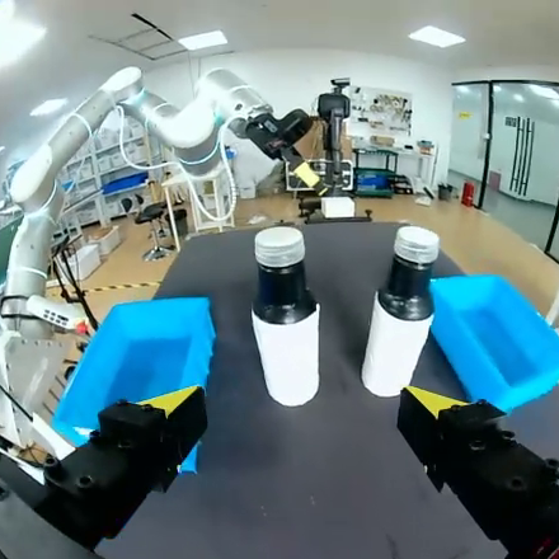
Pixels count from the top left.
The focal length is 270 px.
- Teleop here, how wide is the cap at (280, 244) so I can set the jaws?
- ~3.7 centimeters
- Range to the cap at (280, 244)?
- ~19.7 centimeters
